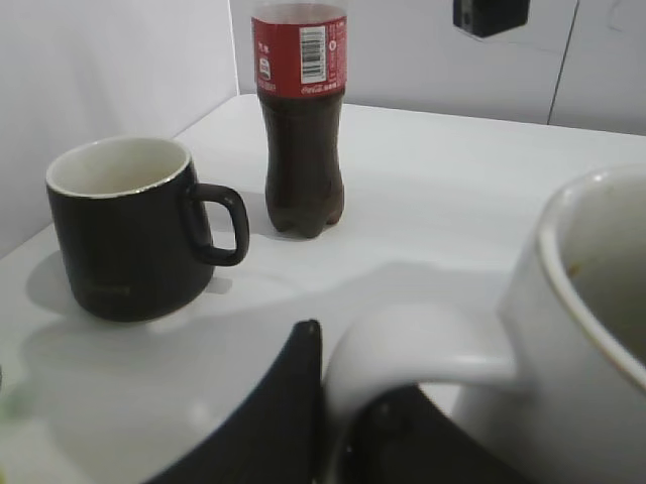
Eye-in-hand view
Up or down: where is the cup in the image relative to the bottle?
Down

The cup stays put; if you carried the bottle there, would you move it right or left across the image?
Left

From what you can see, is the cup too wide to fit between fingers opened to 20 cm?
No

